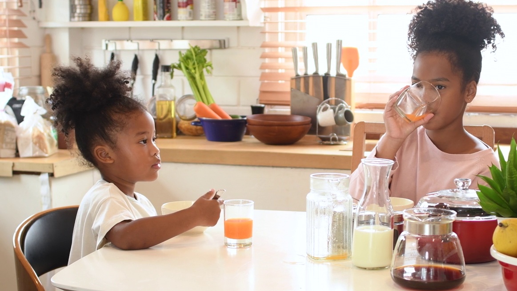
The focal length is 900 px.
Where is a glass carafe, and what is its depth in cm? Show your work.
Position in the image: (374, 218)
Opposite edges: (371, 268), (378, 158)
Apparent size = sqrt((378 - 371)**2 + (268 - 158)**2) = 110 px
Physical size ~ 23.3 cm
Distance from the camera = focal length * physical size / apparent size = 900 * 23.3 / 110 = 190.6 cm
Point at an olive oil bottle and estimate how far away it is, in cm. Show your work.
Position in the image: (166, 106)
Opposite edges: (166, 65), (166, 137)
Apparent size = 137 - 65 = 72 px
Physical size ~ 31.7 cm
Distance from the camera = focal length * physical size / apparent size = 900 * 31.7 / 72 = 396.2 cm
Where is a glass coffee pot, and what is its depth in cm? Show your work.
Position in the image: (428, 251)
Opposite edges: (428, 208), (428, 289)
Apparent size = 289 - 208 = 81 px
Physical size ~ 16.1 cm
Distance from the camera = focal length * physical size / apparent size = 900 * 16.1 / 81 = 178.9 cm
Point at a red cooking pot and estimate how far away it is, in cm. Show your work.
Position in the image: (466, 219)
Opposite edges: (447, 189), (492, 260)
Apparent size = sqrt((492 - 447)**2 + (260 - 189)**2) = 84 px
Physical size ~ 18.3 cm
Distance from the camera = focal length * physical size / apparent size = 900 * 18.3 / 84 = 196.1 cm
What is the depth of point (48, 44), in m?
4.252
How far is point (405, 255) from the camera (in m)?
1.797
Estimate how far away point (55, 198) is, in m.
3.339
